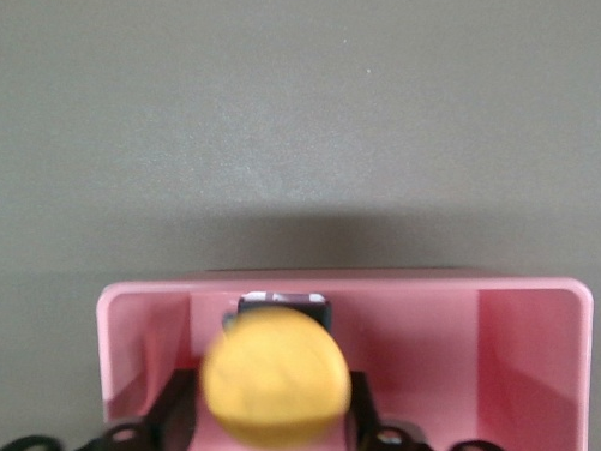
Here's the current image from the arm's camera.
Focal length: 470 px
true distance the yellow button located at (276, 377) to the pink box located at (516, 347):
0.099 m
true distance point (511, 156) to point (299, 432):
0.145 m
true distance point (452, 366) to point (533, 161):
0.096 m
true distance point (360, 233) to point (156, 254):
0.090 m
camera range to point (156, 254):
0.205 m
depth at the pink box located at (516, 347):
0.173 m
